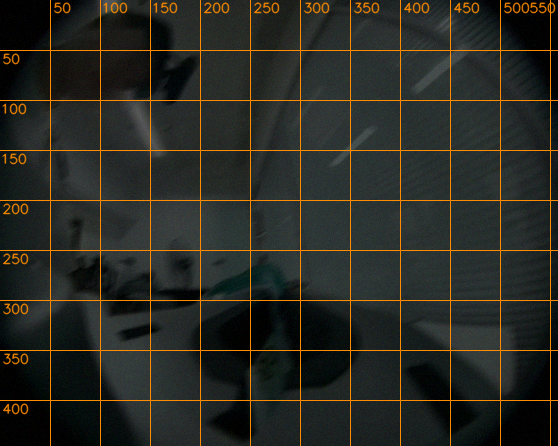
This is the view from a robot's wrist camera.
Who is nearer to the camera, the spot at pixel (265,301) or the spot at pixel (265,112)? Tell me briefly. The spot at pixel (265,301) is nearer the lens.
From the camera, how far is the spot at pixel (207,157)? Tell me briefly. 8.8 feet from the camera.
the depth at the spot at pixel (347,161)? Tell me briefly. 1.6 feet from the camera.
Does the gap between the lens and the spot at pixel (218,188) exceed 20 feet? No
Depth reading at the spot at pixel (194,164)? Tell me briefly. 9.0 feet from the camera.
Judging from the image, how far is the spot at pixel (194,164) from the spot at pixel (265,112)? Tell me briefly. It comes to 7.5 feet.
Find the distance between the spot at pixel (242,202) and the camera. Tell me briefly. About 9.4 feet from the camera.
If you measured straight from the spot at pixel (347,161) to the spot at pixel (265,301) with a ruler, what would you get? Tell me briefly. Just about 1.9 feet.
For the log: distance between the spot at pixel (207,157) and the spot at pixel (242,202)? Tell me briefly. They're about 4.7 feet apart.
